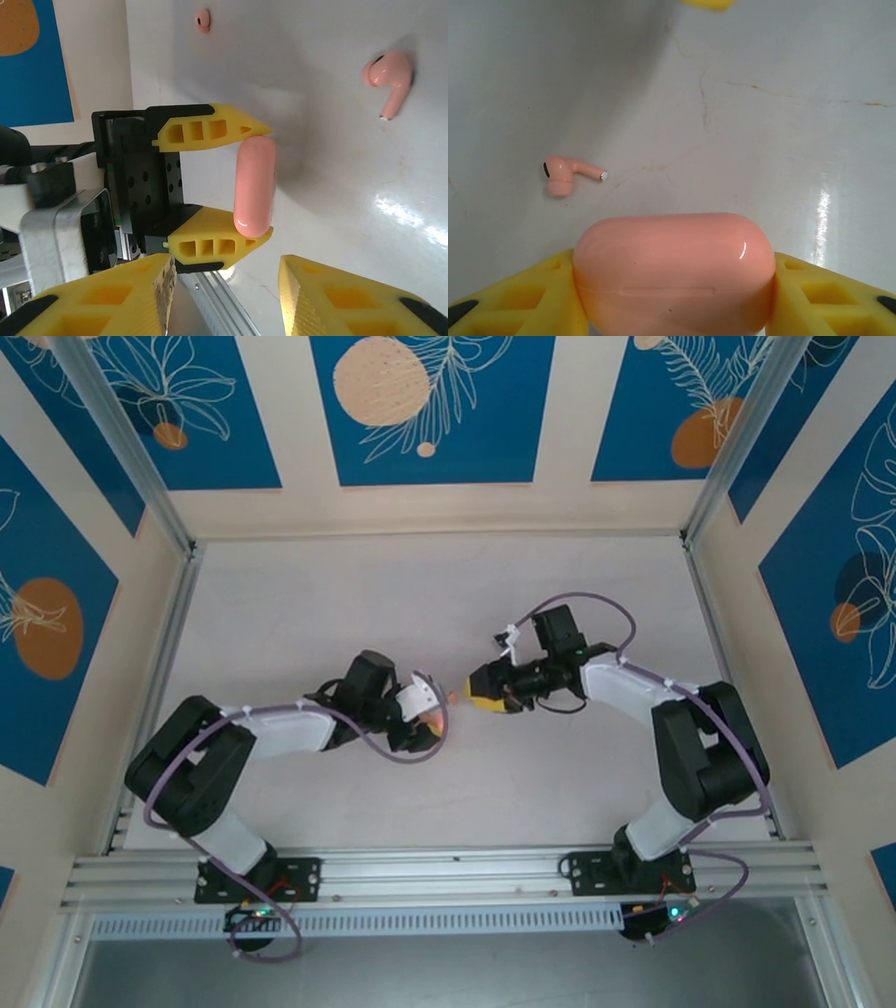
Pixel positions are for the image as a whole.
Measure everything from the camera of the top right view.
> Range to the pink case at (673, 270)?
7 cm.
> Range to the point at (500, 295)?
7 cm.
> Range to the point at (492, 202)?
15 cm.
> Range to the point at (582, 271)?
8 cm.
> Range to the point at (599, 189)?
15 cm.
> Range to the point at (526, 63)?
18 cm.
